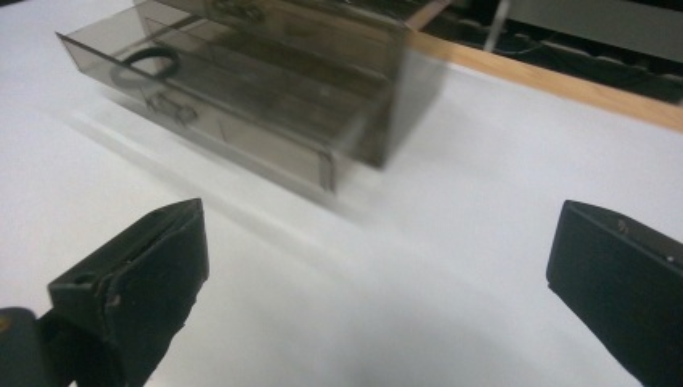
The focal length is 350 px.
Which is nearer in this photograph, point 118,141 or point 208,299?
point 208,299

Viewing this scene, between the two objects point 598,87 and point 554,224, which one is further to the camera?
point 598,87

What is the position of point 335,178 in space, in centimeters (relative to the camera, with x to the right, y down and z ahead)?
(-0.3, -0.8, 19.2)

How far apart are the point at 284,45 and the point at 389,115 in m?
0.09

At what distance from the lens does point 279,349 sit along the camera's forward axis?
173mm

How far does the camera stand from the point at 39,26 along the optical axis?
0.39 metres

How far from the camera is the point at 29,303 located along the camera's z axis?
0.594 ft

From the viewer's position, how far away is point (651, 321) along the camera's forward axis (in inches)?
2.53

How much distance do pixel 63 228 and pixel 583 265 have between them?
0.857 feet

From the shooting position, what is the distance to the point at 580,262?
7.9 centimetres

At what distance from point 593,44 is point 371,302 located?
1.92m

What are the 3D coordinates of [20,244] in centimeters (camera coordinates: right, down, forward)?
(-18.7, 3.0, 20.3)

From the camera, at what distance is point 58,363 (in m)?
0.05

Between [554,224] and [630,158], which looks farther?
[630,158]

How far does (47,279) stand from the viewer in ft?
0.62

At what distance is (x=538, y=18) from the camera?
152.4cm

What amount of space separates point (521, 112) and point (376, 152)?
0.17 m
